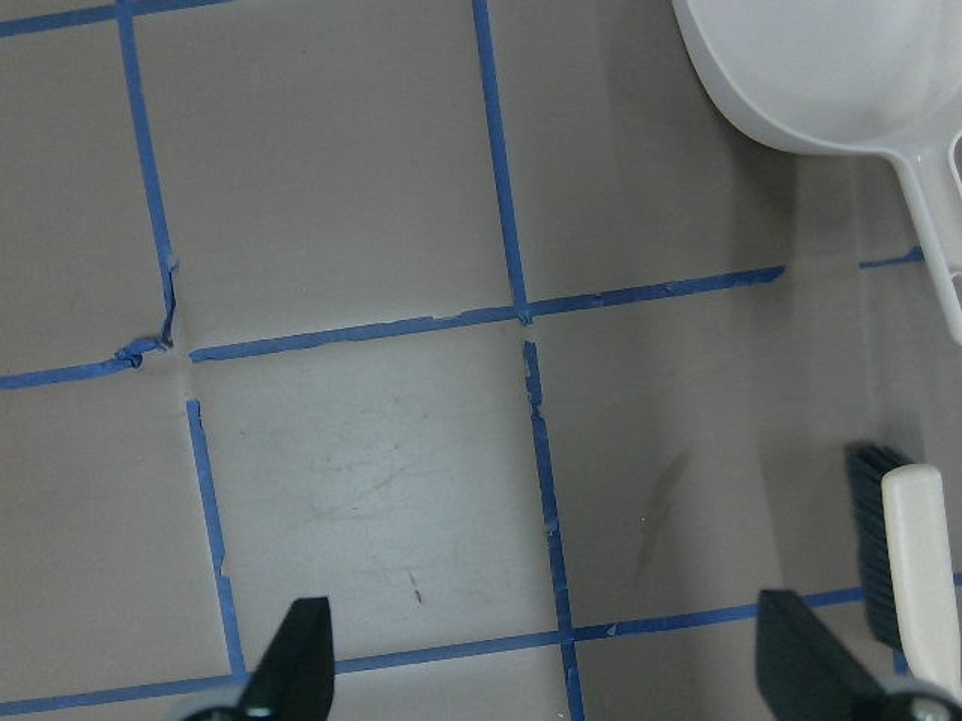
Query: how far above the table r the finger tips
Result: 333 mm.
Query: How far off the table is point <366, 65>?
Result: 0 mm.
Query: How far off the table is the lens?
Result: 488 mm.
